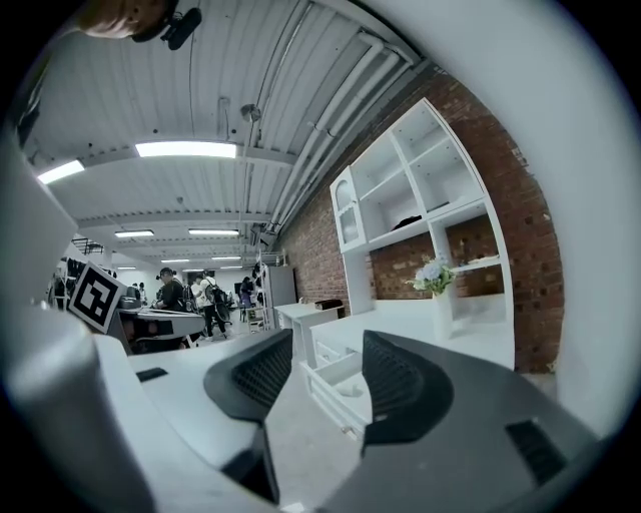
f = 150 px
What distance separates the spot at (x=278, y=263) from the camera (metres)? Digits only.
3.08
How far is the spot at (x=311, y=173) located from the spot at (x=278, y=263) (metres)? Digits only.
1.87
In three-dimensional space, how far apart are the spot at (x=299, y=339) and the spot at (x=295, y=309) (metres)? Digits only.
0.41
